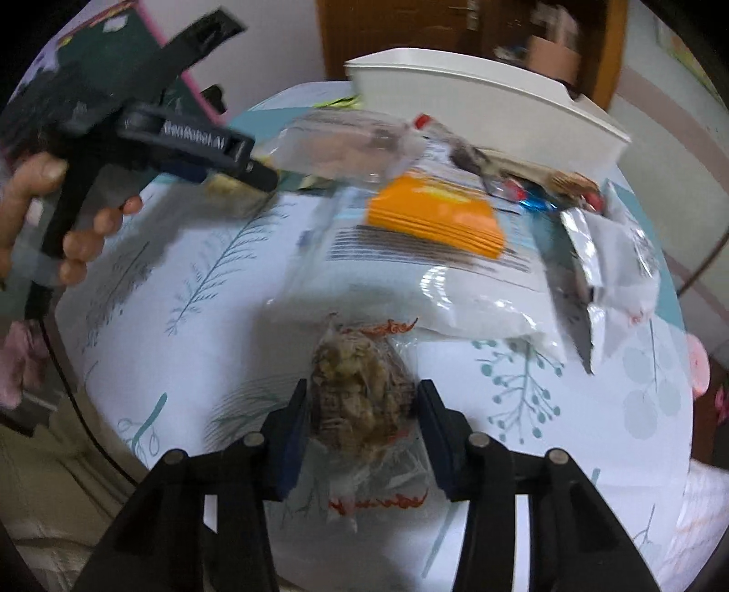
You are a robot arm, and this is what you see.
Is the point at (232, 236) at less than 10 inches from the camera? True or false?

true

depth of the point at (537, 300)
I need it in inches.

roughly 4.5 inches

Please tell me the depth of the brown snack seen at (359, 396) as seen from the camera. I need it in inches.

roughly 4.1 inches

